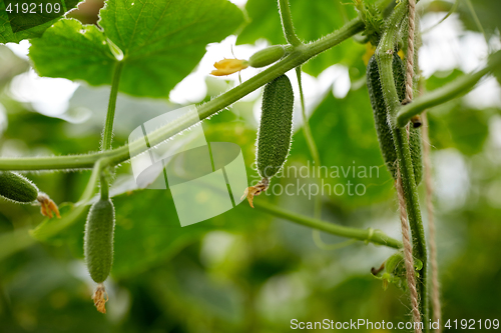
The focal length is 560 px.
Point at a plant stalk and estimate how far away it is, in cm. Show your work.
Location: (333, 227)
Endpoints: (256, 206), (402, 245)
Size in the image = sqrt((402 - 256)^2 + (245 - 206)^2) = 151 px
True size: about 12.1 cm
Distance = focal length * true size / size in the image = 560 * 12.1 / 151 = 44.9 cm
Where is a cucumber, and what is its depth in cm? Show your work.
Location: (273, 133)
Endpoints: (253, 207), (285, 75)
Size in the image = sqrt((285 - 253)^2 + (207 - 75)^2) = 136 px
True size: about 8.4 cm
Distance = focal length * true size / size in the image = 560 * 8.4 / 136 = 34.6 cm
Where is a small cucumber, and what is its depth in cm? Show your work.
Location: (384, 118)
Endpoints: (374, 56), (416, 183)
Size in the image = sqrt((416 - 374)^2 + (183 - 56)^2) = 134 px
True size: about 8.5 cm
Distance = focal length * true size / size in the image = 560 * 8.5 / 134 = 35.5 cm
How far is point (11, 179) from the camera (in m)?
0.350
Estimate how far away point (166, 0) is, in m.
0.395
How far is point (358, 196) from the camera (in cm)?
60.9
